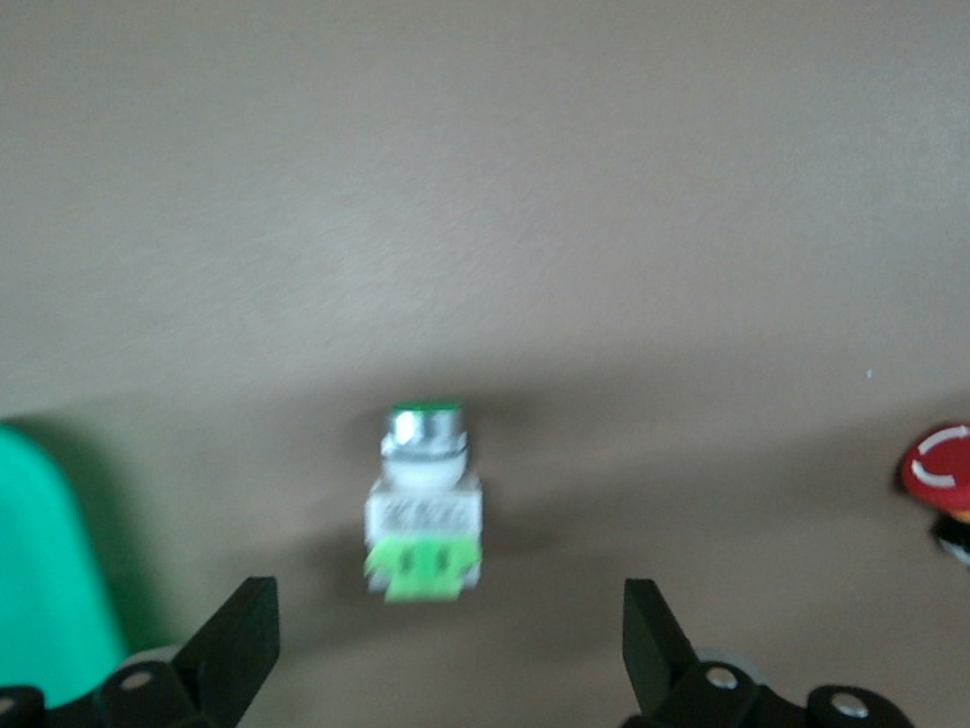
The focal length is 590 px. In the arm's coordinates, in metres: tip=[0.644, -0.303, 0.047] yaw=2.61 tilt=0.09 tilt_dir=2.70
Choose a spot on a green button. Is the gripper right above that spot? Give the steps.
Green button: at (425, 519)
Spot straight below the gripper: (450, 563)
Offset right in the picture ≈ -0.007 m
Offset up in the picture ≈ 0.014 m
Picture right, in the arm's axes = (cos(yaw), sin(yaw)) = (cos(2.61), sin(2.61)) = (-0.862, 0.507)
Picture up, in the arm's axes = (-sin(yaw), cos(yaw)) = (-0.507, -0.862)
Move = offset right × picture right + offset up × picture up = -0.007 × (-0.862, 0.507) + 0.014 × (-0.507, -0.862) = (-0.001, -0.016) m
Target = tip + move = (0.644, -0.303) + (-0.001, -0.016) = (0.643, -0.319) m
Distance to move = √((-0.001)² + (-0.016)²) = 0.016 m
Lined up (within 0.02 m)? 0.016 < 0.02, so yes
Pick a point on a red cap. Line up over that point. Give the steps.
Red cap: at (940, 467)
Spot straight below the gripper: (450, 563)
Offset right in the picture ≈ 0.179 m
Offset up in the picture ≈ 0.019 m
Picture right, in the arm's axes = (cos(yaw), sin(yaw)) = (cos(2.61), sin(2.61)) = (-0.862, 0.507)
Picture up, in the arm's axes = (-sin(yaw), cos(yaw)) = (-0.507, -0.862)
Move = offset right × picture right + offset up × picture up = 0.179 × (-0.862, 0.507) + 0.019 × (-0.507, -0.862) = (-0.164, 0.074) m
Target = tip + move = (0.644, -0.303) + (-0.164, 0.074) = (0.480, -0.229) m
Distance to move = √((-0.164)² + 0.074²) = 0.180 m
Lined up to begin with (within 0.02 m)? 0.180 ≥ 0.02, so no
